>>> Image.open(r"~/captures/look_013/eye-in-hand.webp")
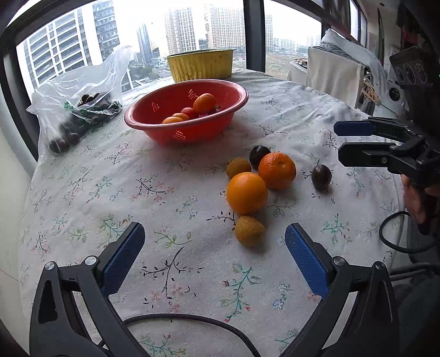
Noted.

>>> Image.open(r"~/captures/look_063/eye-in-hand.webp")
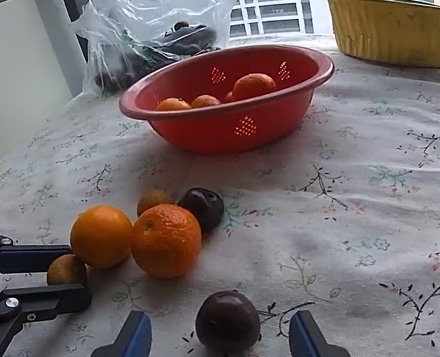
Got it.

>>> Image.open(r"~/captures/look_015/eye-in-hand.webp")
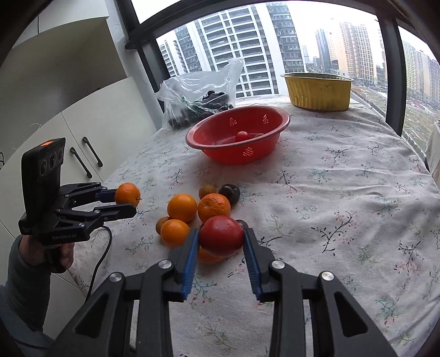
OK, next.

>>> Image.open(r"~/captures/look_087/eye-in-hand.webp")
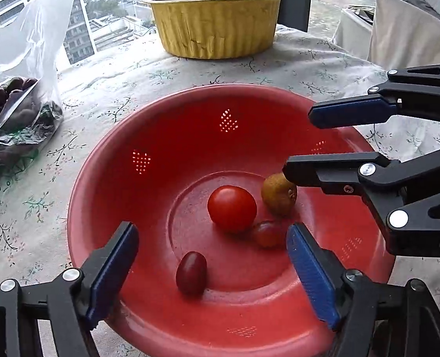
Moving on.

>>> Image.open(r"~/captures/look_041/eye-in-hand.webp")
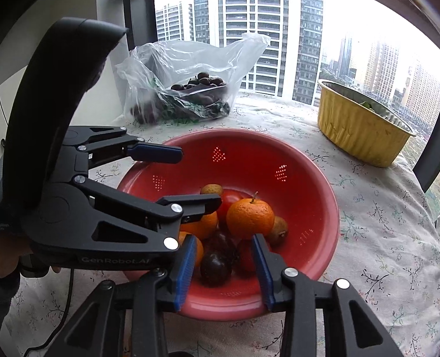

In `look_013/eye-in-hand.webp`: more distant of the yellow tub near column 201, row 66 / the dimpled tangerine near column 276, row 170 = yellow tub
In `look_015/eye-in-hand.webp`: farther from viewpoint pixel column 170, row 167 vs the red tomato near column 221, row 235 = pixel column 170, row 167
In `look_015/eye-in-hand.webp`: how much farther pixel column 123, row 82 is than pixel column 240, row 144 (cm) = 30.5
